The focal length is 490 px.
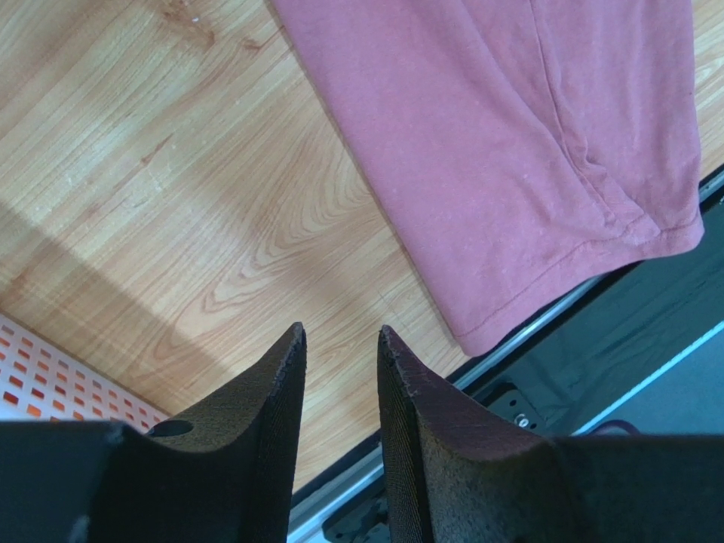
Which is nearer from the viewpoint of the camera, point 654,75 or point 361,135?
point 361,135

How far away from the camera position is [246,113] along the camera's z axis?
244 millimetres

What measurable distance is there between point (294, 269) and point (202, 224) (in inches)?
2.35

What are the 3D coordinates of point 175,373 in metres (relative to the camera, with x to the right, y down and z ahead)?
(-0.116, 0.064, 0.299)

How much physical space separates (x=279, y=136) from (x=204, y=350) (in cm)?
13.8

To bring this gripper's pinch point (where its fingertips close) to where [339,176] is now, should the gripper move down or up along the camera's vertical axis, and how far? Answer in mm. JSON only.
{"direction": "up", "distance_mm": 73}

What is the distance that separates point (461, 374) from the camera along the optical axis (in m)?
0.374

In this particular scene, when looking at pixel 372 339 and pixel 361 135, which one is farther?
pixel 372 339

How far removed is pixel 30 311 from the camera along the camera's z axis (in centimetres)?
25.4

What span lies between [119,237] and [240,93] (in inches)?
3.87

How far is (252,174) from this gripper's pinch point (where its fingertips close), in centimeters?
14.1

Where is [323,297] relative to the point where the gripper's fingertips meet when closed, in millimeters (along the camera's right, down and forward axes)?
(-18, -4, 157)

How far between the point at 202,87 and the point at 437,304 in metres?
0.197

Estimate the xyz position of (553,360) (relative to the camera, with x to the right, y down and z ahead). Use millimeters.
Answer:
(151, 70, 392)

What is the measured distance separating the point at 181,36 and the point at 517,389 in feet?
1.099

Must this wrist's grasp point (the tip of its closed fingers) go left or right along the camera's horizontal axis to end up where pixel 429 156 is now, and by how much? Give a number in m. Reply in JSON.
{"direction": "right", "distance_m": 0.045}

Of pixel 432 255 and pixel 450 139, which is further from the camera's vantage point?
pixel 432 255

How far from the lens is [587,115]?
302 millimetres

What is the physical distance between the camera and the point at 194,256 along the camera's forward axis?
269 mm

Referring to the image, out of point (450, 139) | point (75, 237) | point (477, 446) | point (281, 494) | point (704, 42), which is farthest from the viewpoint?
point (704, 42)

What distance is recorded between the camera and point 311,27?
235 millimetres

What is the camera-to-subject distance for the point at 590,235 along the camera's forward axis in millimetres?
347

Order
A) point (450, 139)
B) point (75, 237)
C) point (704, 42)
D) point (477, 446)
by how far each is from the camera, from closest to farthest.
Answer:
point (477, 446), point (75, 237), point (450, 139), point (704, 42)

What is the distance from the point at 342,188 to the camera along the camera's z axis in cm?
27.7

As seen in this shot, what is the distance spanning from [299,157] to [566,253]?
0.664 feet

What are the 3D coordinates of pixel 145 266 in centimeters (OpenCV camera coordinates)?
(-11.8, -0.3, 26.3)

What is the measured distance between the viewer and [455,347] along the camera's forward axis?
358mm
